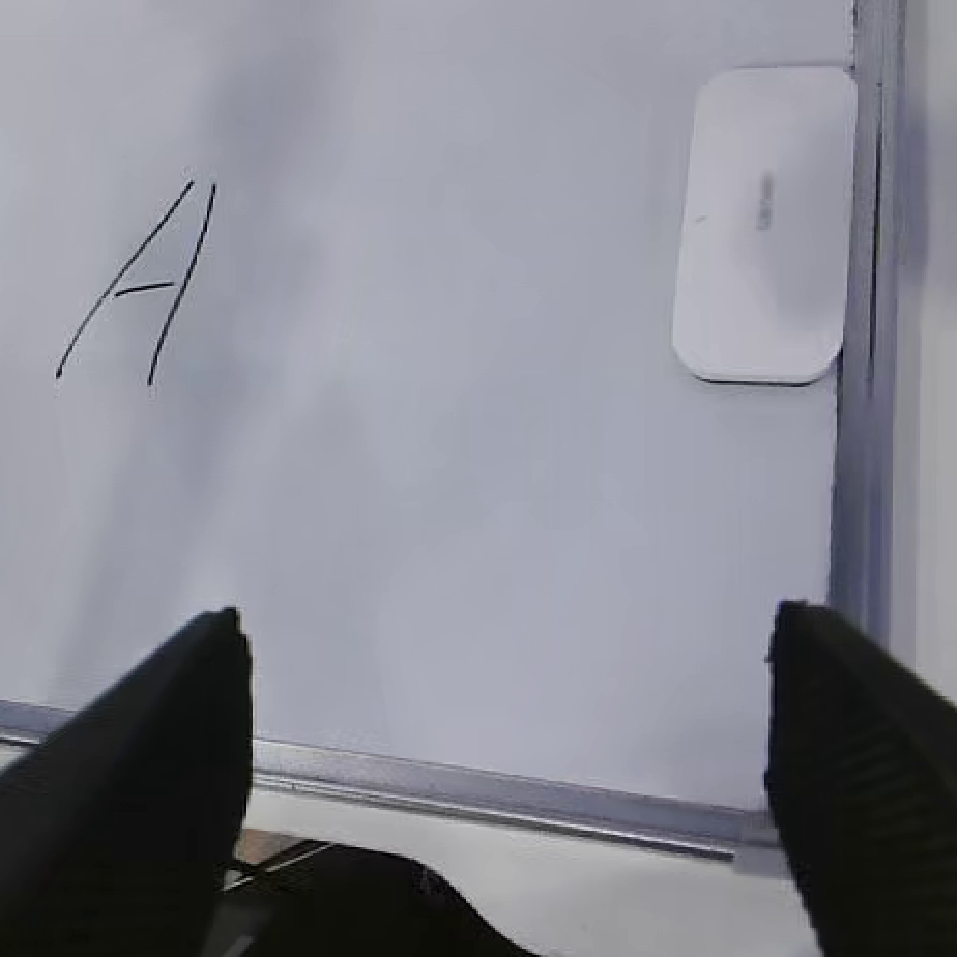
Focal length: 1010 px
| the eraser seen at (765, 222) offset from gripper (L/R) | Right 102 millimetres |
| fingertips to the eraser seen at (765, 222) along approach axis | 280 millimetres |
